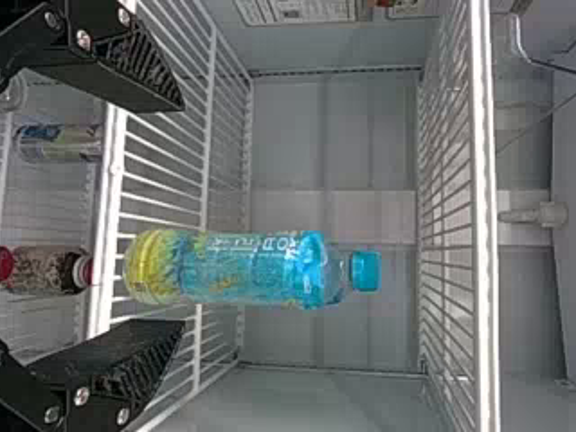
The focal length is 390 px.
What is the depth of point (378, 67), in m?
0.61
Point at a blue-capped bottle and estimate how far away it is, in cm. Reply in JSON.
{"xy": [242, 269], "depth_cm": 30.2}
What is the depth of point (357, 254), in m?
0.31
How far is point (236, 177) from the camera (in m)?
0.62
